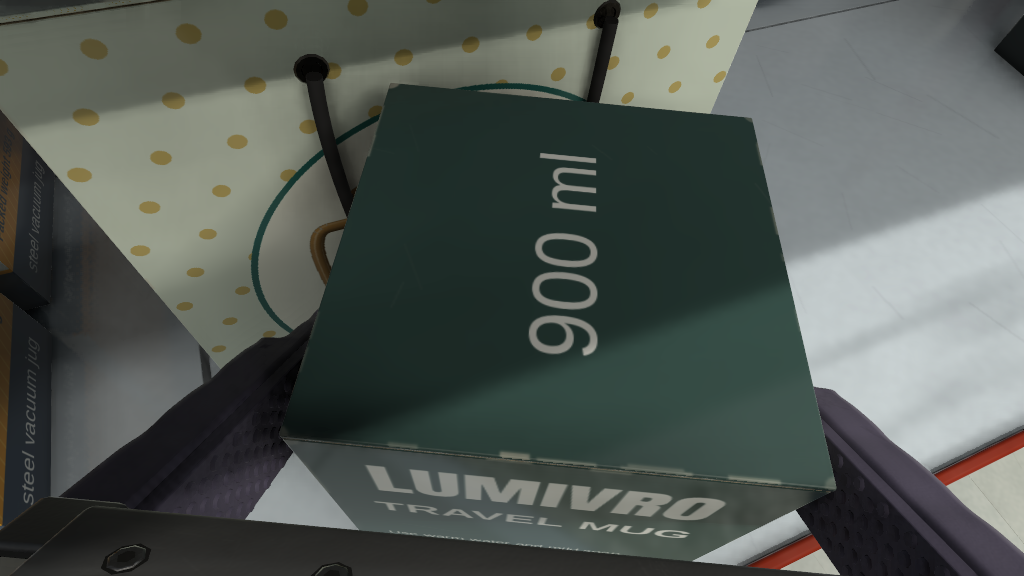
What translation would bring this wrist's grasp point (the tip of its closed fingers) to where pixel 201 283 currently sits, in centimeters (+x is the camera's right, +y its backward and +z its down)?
(-14.1, -3.4, -2.2)

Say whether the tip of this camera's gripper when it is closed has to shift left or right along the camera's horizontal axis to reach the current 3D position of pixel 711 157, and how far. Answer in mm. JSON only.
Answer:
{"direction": "right", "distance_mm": 49}

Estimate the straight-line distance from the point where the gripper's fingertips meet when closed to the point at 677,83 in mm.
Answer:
136

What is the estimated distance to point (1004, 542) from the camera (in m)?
0.101

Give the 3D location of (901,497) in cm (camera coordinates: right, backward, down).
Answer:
(7.6, -11.2, 4.1)

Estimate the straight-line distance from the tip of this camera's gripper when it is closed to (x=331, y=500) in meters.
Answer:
0.227

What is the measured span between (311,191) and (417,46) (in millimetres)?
71

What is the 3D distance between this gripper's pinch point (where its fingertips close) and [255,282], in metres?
0.134

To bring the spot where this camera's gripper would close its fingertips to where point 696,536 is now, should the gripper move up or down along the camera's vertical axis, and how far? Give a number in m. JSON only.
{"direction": "down", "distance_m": 0.051}

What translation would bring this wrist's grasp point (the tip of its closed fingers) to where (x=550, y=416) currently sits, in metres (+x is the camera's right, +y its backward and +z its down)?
(-0.002, 0.084, 0.007)

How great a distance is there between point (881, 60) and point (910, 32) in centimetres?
8.3

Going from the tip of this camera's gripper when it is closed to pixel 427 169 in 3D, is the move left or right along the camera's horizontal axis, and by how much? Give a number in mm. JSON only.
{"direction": "left", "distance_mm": 34}

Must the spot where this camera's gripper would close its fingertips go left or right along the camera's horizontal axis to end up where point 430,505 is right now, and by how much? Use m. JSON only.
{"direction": "left", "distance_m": 0.033}

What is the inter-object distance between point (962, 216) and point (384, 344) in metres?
0.599

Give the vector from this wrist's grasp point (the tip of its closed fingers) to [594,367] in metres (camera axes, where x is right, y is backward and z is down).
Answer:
(0.009, 0.077, -0.002)

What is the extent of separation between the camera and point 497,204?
0.512ft

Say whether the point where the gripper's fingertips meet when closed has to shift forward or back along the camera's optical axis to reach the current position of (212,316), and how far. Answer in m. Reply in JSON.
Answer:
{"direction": "forward", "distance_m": 0.054}

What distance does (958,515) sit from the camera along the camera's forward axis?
0.107 m

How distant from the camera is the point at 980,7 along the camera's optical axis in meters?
0.734

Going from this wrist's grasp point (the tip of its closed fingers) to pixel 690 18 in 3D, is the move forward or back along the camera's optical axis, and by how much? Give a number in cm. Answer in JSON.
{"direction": "forward", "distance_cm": 2.0}
